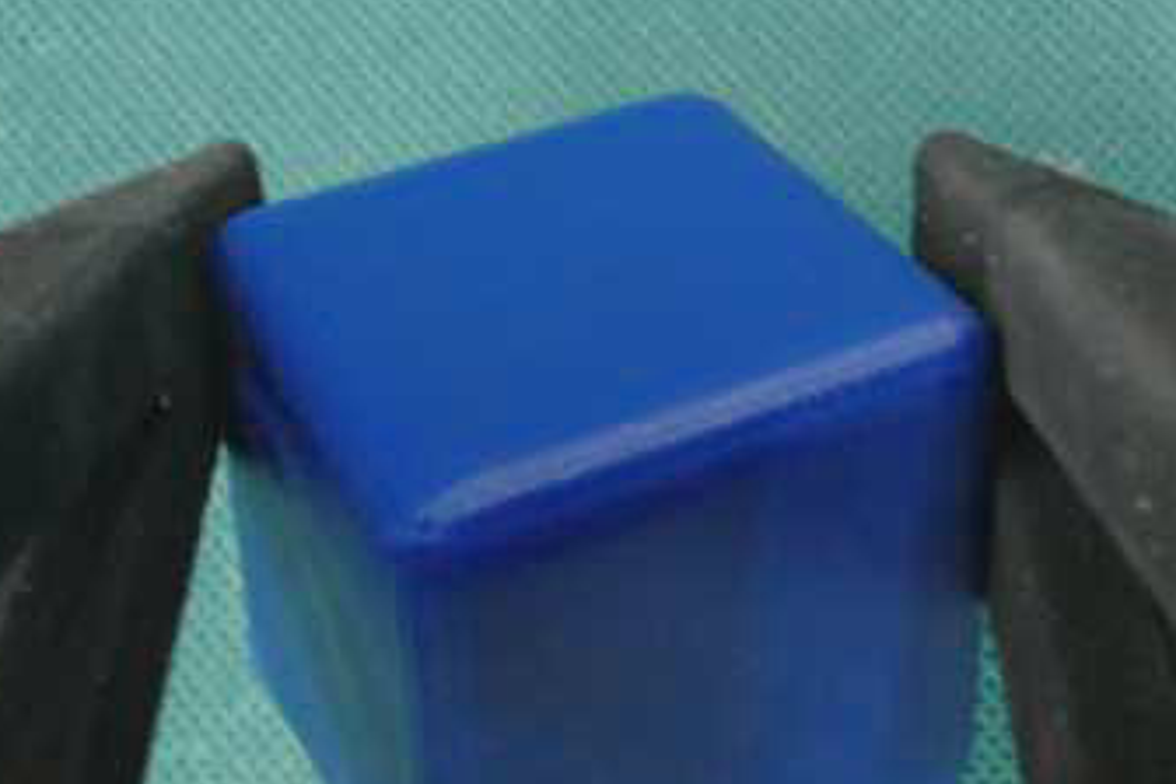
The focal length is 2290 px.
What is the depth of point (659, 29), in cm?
21.1
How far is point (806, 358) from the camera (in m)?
0.133
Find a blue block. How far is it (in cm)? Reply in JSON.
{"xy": [607, 481], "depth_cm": 12.7}
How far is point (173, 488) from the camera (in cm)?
14.1
